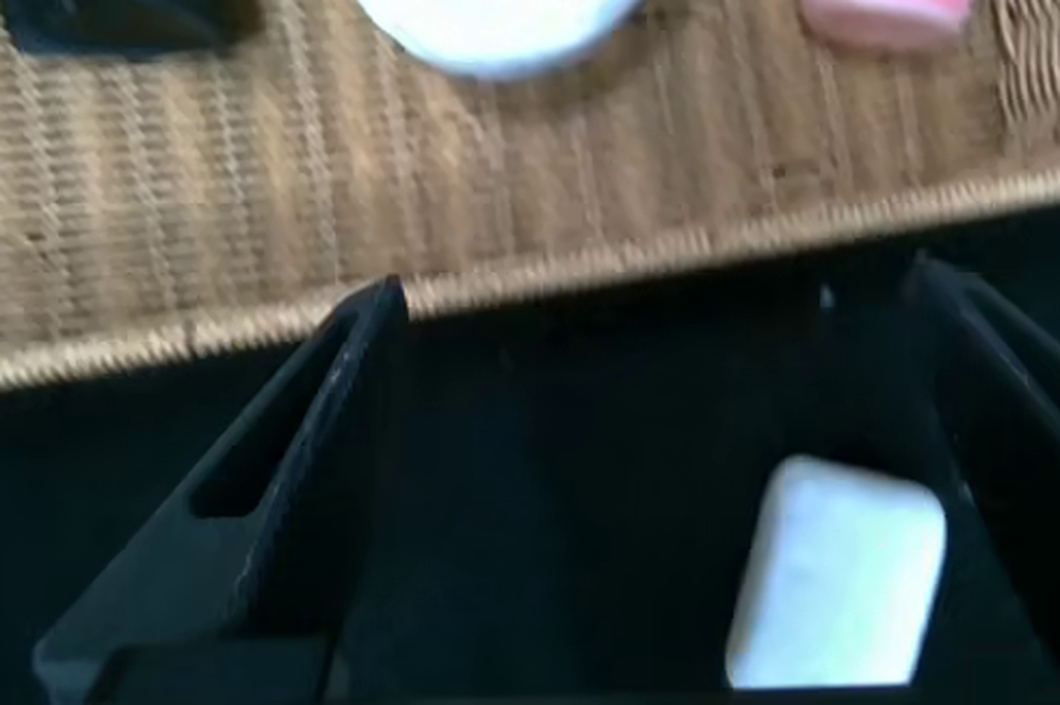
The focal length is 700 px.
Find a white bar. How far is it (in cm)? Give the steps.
Position in the image: (836, 574)
Edge pixels: (747, 565), (932, 611)
Size in pixels = sqrt((932 - 747)**2 + (611 - 565)**2) = 191 px
True size ~ 6.3 cm
Depth = focal length * true size / size in pixels = 700 * 6.3 / 191 = 23.1 cm
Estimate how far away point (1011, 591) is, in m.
0.26
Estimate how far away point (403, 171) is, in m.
0.23
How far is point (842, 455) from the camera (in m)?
0.25
